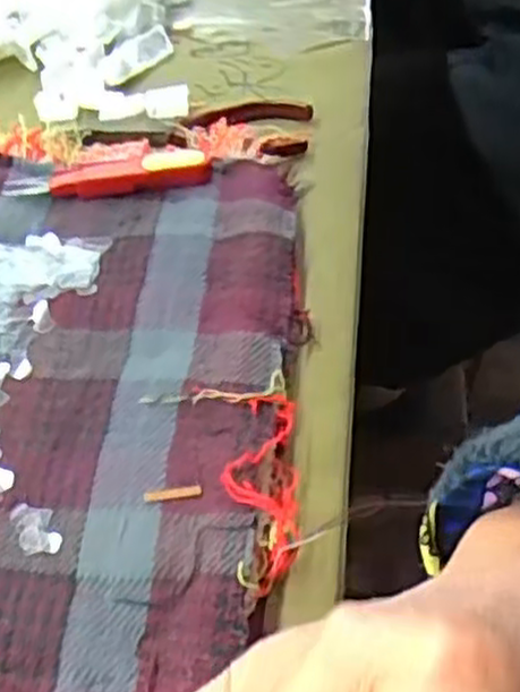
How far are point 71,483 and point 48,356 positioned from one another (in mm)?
75

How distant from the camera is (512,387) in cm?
127.5

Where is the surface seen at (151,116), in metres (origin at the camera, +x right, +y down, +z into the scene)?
(-0.068, -0.142, 0.552)

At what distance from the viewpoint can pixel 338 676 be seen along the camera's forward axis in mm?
163

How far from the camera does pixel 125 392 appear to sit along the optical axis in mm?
371

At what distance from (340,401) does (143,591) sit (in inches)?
4.85

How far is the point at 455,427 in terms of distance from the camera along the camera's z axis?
43.40 inches

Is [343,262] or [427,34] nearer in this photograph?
[343,262]

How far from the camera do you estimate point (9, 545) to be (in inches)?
12.68

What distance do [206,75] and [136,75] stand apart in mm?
49

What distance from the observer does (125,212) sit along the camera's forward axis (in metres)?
0.458

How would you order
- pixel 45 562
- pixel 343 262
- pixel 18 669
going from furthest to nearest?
pixel 343 262
pixel 45 562
pixel 18 669

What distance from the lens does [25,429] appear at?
1.182 ft

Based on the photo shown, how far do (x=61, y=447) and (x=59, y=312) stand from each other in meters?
0.081

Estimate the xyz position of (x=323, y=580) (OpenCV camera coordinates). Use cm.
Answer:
(2.4, 8.8, 32.1)

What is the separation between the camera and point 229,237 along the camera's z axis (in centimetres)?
44.1

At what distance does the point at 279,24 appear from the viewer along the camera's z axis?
64.4cm

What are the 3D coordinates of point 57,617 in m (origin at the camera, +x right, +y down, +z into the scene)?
(-0.071, 0.096, 0.295)

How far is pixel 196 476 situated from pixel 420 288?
1.740 ft

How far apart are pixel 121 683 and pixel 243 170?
0.957ft

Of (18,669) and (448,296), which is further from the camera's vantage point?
(448,296)

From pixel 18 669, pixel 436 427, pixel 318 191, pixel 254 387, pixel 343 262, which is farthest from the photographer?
pixel 436 427
